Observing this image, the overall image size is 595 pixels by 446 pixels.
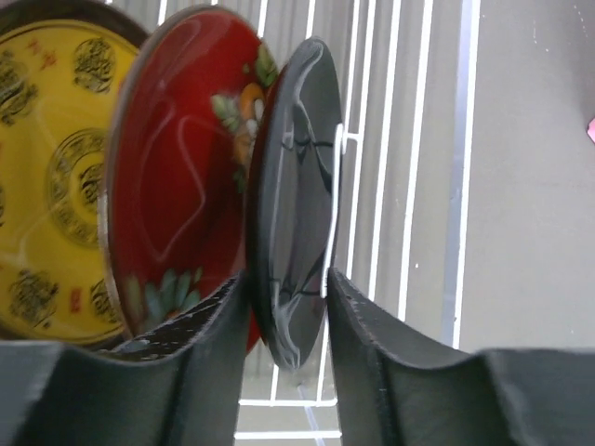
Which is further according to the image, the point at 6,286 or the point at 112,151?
the point at 6,286

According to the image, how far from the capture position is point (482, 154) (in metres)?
0.28

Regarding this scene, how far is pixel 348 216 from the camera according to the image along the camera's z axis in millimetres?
259

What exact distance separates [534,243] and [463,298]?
0.08 metres

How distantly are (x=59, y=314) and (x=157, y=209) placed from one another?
2.62 inches

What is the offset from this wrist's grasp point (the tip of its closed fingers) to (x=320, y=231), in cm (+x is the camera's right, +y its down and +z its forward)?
(1.3, -1.8, 0.2)

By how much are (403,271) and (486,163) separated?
4.30 inches

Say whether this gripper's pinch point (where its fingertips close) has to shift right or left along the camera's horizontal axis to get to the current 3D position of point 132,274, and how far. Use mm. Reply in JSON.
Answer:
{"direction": "left", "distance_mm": 46}

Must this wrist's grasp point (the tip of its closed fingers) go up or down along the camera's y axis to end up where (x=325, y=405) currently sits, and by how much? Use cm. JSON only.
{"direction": "down", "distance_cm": 10.5}

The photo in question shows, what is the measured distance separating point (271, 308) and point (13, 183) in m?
0.10

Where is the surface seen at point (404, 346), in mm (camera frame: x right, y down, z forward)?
(22, 24, 74)

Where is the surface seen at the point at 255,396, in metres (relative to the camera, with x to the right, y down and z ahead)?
(-0.028, 0.114, 0.243)

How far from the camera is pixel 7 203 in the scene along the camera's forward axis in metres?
0.12

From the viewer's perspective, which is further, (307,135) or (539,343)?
(539,343)

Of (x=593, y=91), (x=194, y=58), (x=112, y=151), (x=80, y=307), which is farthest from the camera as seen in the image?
(x=593, y=91)

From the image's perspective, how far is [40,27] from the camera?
0.403ft

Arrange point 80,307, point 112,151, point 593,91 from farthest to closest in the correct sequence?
point 593,91 → point 80,307 → point 112,151

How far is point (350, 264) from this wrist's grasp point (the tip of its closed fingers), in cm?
11.6

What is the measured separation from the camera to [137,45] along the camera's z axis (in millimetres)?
154

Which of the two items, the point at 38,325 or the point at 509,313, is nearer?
the point at 38,325

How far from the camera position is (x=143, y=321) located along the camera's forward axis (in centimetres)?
11.3

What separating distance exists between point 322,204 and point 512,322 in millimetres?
225

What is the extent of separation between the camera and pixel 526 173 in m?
0.29

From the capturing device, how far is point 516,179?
0.942 ft

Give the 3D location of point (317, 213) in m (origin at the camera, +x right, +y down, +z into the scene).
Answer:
(0.008, -0.005, 0.145)

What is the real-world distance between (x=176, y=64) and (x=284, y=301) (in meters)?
0.09

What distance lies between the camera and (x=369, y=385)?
6.8cm
